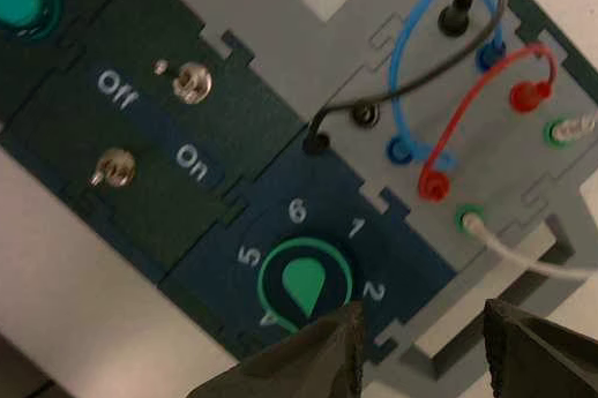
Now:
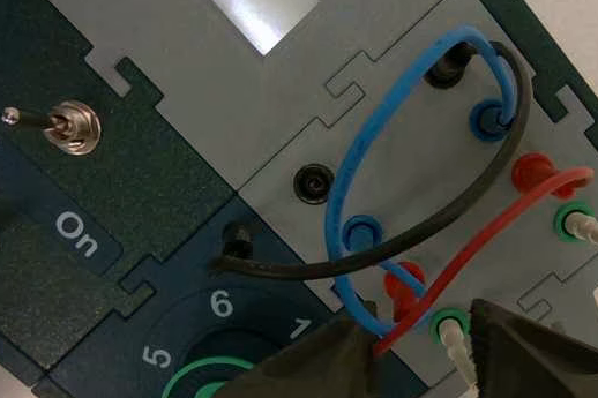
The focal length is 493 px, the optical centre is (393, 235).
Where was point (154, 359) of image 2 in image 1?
[247, 258]
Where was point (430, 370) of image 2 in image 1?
[456, 256]
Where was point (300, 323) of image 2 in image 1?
[356, 224]
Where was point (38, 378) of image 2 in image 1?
[161, 278]
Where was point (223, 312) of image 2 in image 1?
[298, 217]
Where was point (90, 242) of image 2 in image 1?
[202, 168]
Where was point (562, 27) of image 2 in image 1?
[547, 4]
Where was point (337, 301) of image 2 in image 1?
[384, 204]
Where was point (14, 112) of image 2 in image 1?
[163, 64]
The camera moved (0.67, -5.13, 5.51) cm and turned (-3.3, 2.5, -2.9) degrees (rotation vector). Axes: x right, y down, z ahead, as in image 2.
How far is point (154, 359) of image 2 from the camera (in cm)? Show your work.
Match in image 1: (247, 258)
Lens distortion: small
Without the rotation = (247, 258) rotated by (3.3, -2.5, 2.9) degrees = (223, 222)
Parallax in y = 222 - 359 = -137 px
Pixels from centre = 222 - 235 = -13 px
Depth = (focal length * move down - pixels from centre * move ahead) / parallax = (493 * (-5.13) - (-13) * 5.51) / (-137) = (-2529.09 - (-71.63)) / (-137) = -2457.46 / (-137) = 17.9 cm
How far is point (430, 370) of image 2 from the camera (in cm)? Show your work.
Match in image 1: (456, 256)
Lens distortion: small
Without the rotation = (456, 256) rotated by (3.3, -2.5, 2.9) degrees = (434, 230)
Parallax in y = 230 - 370 = -140 px
Pixels from centre = 230 - 235 = -5 px
Depth = (focal length * move down - pixels from centre * move ahead) / parallax = (493 * (-5.13) - (-5) * 5.51) / (-140) = (-2529.09 - (-27.55)) / (-140) = -2501.54 / (-140) = 17.9 cm
